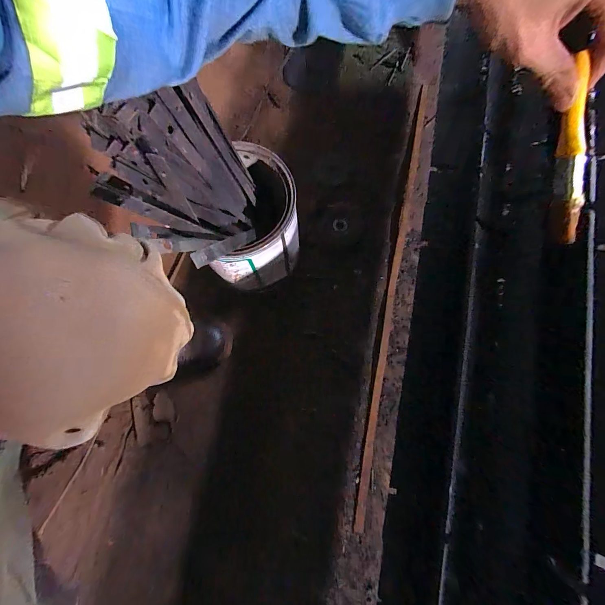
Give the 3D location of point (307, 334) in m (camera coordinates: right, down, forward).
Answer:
(0.009, 0.060, 0.592)

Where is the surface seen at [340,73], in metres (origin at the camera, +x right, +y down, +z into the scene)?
(0.078, -0.469, 0.652)

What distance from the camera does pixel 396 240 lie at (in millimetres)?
623

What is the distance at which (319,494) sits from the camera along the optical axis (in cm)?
55.1

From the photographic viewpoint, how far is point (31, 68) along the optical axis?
183mm

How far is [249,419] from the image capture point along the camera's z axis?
1.912ft

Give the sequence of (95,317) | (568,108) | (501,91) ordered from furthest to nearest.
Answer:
1. (501,91)
2. (568,108)
3. (95,317)

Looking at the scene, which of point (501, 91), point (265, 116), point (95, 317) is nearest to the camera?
point (95, 317)

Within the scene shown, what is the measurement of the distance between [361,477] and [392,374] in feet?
0.60

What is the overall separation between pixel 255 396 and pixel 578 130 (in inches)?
21.58

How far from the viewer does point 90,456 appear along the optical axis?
0.51 m

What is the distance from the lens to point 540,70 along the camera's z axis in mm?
231

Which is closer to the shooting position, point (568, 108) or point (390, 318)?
point (568, 108)

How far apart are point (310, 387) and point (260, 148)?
0.41 m

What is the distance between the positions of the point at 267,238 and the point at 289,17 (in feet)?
0.70

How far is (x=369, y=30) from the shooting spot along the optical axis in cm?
25.4

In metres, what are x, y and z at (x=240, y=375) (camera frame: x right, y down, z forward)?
(-0.113, 0.133, 0.583)

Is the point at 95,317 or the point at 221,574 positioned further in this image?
the point at 221,574

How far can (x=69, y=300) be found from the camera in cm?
16.1

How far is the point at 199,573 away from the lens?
509 mm

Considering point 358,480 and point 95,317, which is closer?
point 95,317

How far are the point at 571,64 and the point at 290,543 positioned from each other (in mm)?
687

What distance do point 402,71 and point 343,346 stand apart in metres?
0.61
